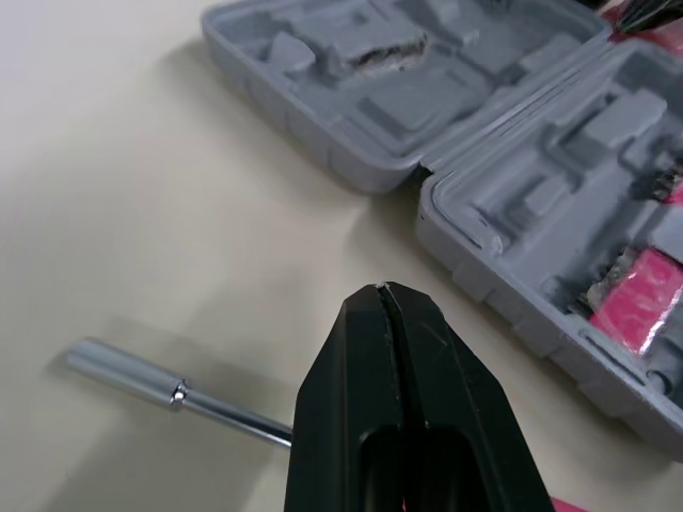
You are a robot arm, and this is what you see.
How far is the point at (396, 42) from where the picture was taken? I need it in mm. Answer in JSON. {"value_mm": 225}
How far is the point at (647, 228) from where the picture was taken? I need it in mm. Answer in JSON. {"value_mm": 168}
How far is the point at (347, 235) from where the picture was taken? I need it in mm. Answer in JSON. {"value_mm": 153}
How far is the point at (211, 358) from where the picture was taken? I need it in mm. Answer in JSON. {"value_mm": 121}
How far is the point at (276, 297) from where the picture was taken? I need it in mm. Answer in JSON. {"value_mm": 136}
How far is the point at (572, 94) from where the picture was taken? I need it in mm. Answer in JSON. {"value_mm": 204}
